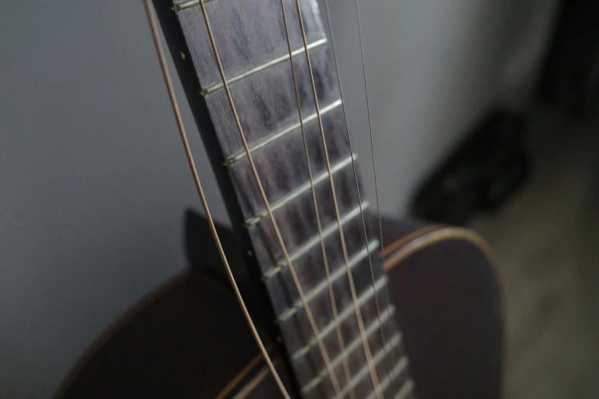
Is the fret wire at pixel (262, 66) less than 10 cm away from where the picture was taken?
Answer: No.
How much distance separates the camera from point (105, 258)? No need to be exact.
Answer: 38 cm.
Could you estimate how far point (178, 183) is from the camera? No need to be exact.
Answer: 40 cm.
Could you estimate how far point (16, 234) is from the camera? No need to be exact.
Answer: 34 cm.
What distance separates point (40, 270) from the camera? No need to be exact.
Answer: 35 cm.
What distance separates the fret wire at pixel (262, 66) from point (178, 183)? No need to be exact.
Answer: 14 cm.
